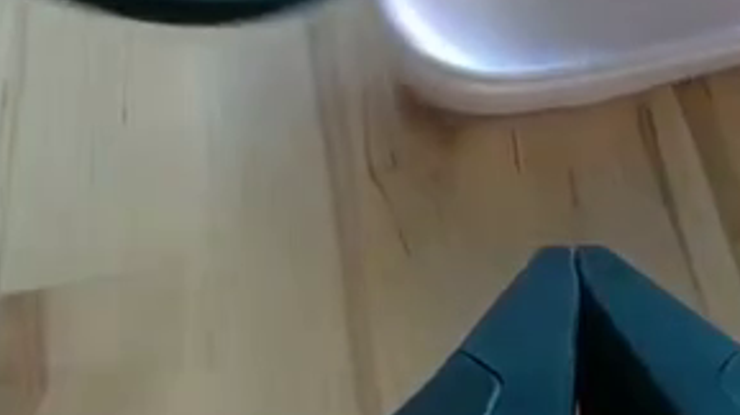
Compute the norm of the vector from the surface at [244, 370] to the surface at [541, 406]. 14.3cm
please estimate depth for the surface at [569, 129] 21.5cm
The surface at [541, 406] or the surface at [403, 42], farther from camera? the surface at [403, 42]
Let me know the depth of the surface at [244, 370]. 20.1cm
